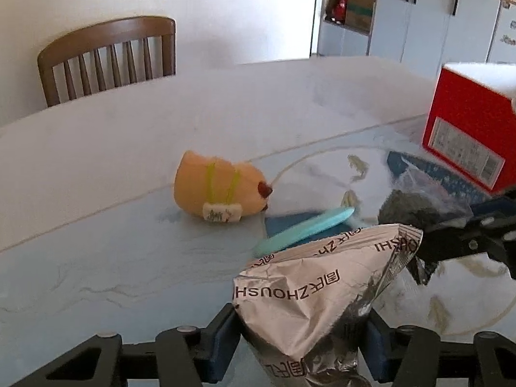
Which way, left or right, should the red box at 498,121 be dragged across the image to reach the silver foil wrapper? left
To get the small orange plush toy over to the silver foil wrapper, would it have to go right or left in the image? right
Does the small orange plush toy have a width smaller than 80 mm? yes
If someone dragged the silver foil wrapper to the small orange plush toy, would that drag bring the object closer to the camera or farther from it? farther
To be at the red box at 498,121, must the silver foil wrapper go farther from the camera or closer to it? farther
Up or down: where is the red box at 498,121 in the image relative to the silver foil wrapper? up
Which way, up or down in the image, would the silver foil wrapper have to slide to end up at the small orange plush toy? up
